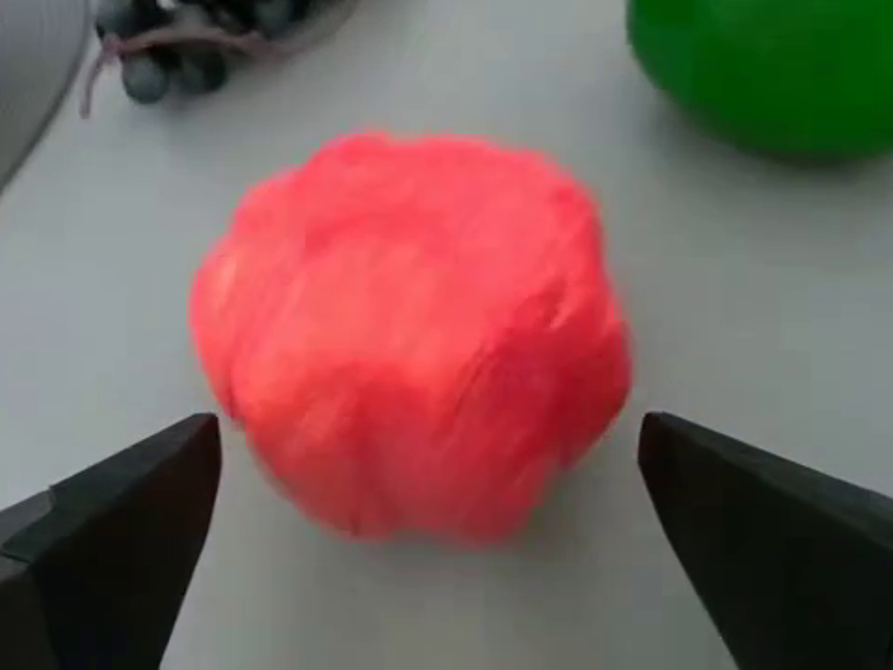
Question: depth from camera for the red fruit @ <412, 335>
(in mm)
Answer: About 80 mm

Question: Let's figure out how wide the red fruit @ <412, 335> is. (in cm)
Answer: About 6.7 cm

